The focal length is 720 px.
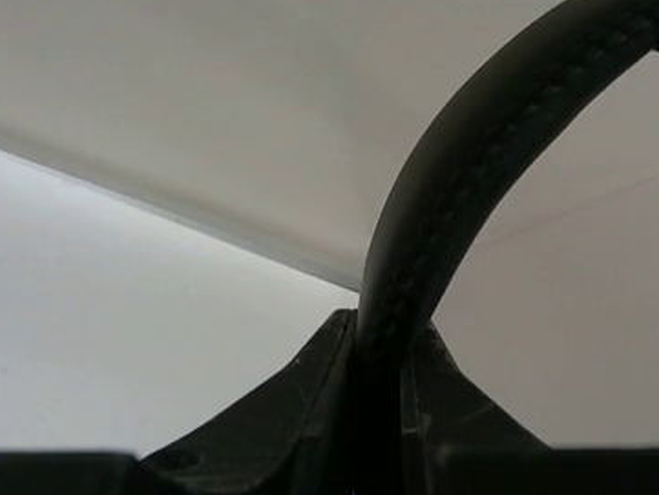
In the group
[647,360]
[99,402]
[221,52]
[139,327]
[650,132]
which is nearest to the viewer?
[221,52]

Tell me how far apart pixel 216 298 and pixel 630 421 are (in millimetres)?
573

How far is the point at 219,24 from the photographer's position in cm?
58.7

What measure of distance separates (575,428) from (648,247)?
0.277m

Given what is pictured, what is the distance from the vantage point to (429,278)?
0.112m

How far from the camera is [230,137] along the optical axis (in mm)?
740

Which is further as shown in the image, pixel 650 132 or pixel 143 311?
pixel 650 132

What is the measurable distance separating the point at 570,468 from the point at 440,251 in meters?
0.079

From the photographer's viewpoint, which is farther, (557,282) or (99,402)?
(557,282)

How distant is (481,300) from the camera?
1106 millimetres

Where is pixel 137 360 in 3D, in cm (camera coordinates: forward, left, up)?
(71.6, 18.2, -10.9)

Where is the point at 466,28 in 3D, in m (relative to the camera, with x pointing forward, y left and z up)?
(0.630, -0.123, 0.197)

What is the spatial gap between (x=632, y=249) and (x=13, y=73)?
0.797m

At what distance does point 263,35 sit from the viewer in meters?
0.607

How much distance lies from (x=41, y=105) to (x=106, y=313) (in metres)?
0.198

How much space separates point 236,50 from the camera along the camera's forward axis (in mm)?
617

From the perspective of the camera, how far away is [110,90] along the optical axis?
64.6cm

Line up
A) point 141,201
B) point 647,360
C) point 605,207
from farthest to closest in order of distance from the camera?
point 605,207
point 647,360
point 141,201

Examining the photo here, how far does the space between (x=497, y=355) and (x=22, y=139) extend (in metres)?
0.705

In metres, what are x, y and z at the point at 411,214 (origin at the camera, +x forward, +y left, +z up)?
(0.113, -0.013, 0.005)

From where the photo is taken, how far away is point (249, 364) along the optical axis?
2.767 ft

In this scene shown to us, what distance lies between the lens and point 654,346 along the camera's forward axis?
36.72 inches

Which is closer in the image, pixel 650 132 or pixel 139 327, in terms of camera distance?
pixel 139 327
